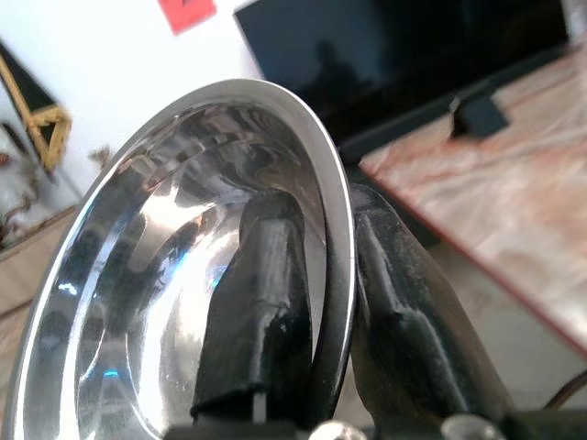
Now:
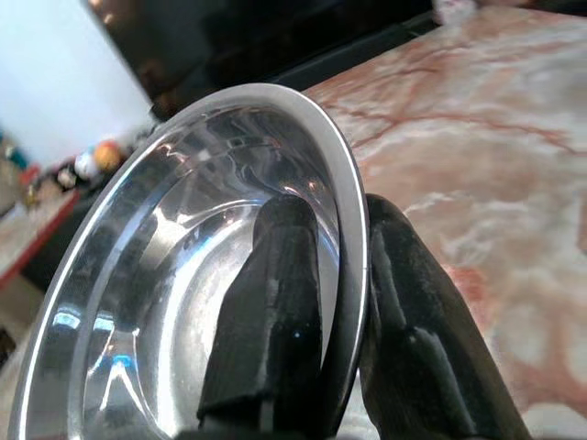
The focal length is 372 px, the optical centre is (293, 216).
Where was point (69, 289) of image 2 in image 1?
moved
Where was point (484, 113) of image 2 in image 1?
hidden
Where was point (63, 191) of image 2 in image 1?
hidden
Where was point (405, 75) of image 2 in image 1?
hidden
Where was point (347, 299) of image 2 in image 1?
on the gripper
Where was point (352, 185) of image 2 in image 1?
moved
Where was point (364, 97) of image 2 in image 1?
hidden
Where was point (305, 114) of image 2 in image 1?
moved
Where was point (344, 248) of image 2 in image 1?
on the gripper
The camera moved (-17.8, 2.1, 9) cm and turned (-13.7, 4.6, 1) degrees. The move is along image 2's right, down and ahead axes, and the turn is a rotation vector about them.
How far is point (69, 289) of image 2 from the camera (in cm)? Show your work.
Match in image 1: it moved, so can't triangulate
Depth ≈ 16.6 cm
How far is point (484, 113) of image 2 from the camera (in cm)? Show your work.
Match in image 1: hidden, so can't triangulate
Depth ≈ 43.5 cm
